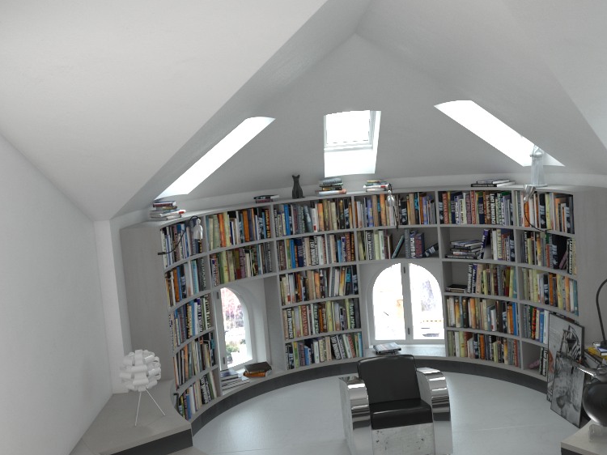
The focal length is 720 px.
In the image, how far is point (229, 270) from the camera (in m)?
7.58

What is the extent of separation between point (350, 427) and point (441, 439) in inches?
29.7

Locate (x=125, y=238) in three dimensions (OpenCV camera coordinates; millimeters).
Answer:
(-1551, 93, 6271)

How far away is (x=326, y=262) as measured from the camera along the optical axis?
8.15 m

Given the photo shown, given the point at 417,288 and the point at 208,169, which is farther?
the point at 417,288

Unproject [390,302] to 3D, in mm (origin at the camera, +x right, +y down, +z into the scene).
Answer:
(3934, 3377, 32464)

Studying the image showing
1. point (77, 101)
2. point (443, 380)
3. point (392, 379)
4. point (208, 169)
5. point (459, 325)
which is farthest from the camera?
point (459, 325)

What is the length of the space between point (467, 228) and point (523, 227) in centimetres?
94

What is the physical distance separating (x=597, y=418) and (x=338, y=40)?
329 cm

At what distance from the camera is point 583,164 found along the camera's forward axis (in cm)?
640

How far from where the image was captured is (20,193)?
4476mm

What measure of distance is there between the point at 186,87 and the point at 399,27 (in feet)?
5.86

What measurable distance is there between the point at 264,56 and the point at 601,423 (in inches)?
130

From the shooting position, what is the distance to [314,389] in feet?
25.7

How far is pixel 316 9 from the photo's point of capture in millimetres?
3265

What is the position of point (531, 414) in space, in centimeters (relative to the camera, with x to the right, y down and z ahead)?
(212, 173, 668)

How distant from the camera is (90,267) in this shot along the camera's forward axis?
578 cm

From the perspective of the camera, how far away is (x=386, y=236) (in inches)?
320

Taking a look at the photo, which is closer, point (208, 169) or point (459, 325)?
point (208, 169)

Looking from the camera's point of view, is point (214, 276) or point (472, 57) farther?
point (214, 276)

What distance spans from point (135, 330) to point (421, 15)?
3.72 m

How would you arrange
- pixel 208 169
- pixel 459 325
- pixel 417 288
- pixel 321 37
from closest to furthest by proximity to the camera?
pixel 321 37 → pixel 208 169 → pixel 459 325 → pixel 417 288

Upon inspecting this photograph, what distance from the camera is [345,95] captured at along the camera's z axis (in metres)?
6.79
